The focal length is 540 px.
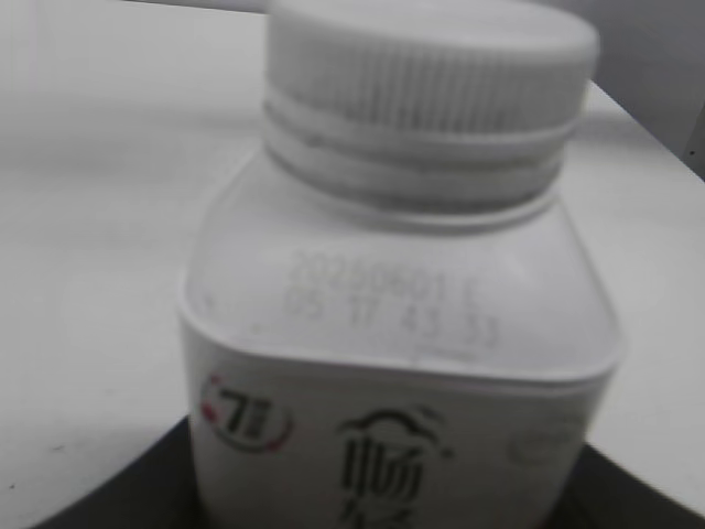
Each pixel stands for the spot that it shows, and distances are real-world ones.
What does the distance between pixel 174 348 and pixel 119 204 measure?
0.104 metres

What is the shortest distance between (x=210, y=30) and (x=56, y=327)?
433 millimetres

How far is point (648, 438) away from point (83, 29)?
1.760 ft

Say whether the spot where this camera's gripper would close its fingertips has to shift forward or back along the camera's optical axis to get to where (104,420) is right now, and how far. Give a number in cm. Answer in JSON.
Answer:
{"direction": "forward", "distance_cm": 3.1}

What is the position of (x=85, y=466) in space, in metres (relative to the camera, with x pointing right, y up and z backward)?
(-0.067, -0.056, -0.138)

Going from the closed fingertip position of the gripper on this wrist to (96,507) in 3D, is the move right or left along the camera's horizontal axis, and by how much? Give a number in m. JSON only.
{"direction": "left", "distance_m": 0.036}

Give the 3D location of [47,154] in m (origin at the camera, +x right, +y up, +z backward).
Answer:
(-0.159, 0.048, -0.285)

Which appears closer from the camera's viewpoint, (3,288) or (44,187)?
(3,288)

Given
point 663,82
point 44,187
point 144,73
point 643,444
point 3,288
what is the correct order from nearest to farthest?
point 643,444 → point 3,288 → point 44,187 → point 144,73 → point 663,82

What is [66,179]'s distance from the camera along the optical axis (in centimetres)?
26.6

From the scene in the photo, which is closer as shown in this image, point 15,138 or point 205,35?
point 15,138

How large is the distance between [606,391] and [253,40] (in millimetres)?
457

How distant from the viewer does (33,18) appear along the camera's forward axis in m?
0.514

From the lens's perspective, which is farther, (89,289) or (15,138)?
(15,138)

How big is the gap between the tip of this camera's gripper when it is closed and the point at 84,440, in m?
0.080

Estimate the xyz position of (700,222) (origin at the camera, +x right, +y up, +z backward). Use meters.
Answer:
(0.179, 0.013, -0.282)

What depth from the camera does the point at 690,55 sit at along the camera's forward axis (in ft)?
2.007

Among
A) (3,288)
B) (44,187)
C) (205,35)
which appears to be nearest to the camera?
(3,288)

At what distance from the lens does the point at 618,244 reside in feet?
0.845

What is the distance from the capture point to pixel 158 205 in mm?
254

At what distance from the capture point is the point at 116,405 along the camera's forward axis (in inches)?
6.13

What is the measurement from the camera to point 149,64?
0.431 meters

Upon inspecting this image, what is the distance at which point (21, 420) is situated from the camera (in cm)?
14.8

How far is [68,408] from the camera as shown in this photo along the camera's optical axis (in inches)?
6.04

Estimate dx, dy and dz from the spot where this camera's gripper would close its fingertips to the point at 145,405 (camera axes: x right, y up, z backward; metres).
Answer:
(-0.062, -0.010, -0.037)

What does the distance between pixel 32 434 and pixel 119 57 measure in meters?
0.370

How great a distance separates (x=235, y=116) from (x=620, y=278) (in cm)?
24.8
